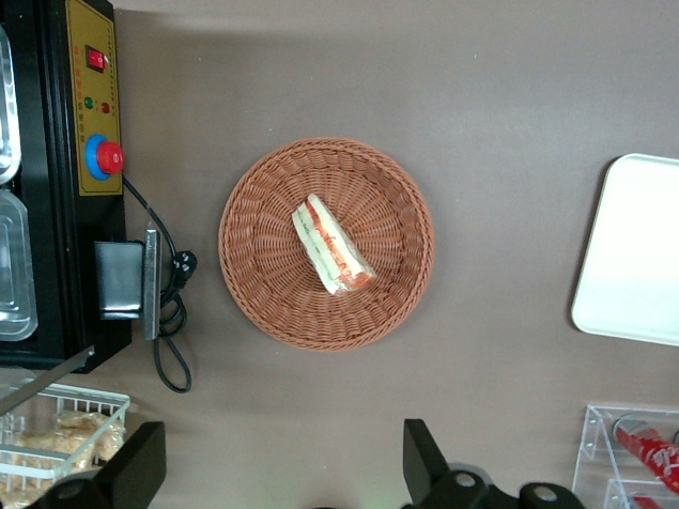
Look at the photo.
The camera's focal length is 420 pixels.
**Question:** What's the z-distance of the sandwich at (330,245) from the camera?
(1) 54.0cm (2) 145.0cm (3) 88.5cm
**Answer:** 1

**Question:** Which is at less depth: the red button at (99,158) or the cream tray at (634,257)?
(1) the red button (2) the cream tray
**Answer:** 1

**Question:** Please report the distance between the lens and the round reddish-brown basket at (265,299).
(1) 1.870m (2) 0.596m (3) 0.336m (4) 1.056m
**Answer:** 2

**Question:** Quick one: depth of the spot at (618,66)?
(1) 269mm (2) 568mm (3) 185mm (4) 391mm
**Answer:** 2

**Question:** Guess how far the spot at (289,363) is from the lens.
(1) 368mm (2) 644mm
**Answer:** 2

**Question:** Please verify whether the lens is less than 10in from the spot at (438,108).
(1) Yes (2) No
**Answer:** 2

